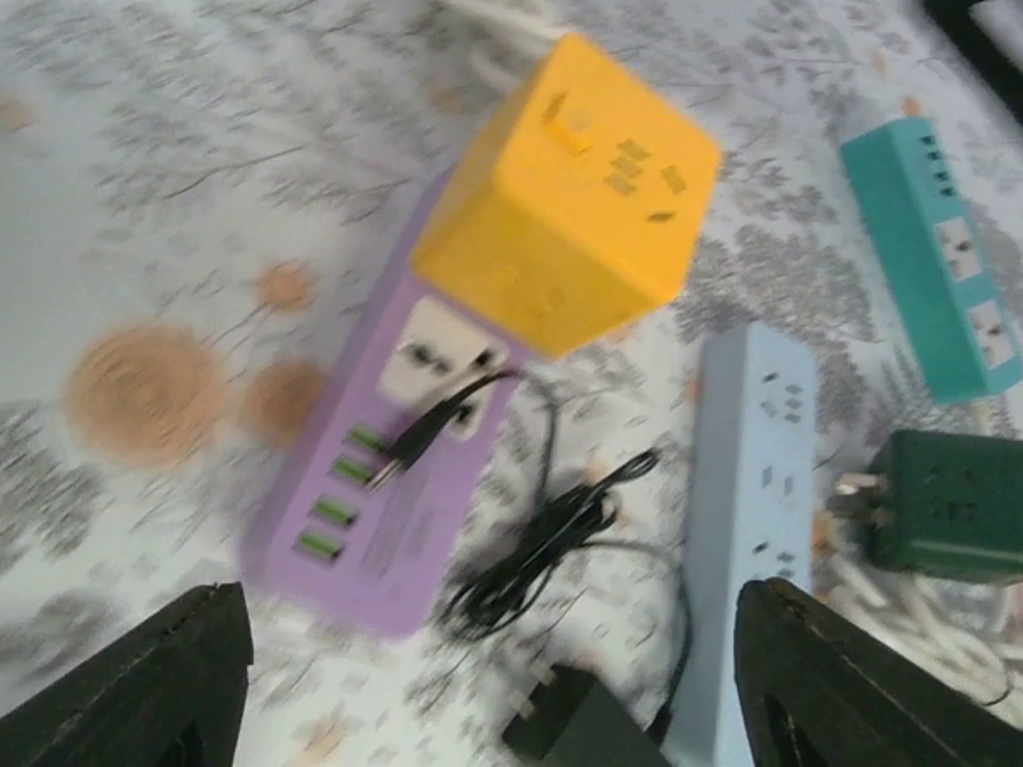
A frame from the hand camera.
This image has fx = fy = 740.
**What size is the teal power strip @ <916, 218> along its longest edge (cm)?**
It comes to about 15.4 centimeters.

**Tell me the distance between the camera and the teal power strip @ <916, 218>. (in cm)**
I'd say 39.4 centimeters.

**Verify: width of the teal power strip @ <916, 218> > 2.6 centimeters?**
yes

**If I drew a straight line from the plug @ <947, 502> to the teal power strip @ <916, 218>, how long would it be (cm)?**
Around 16.7 centimeters.

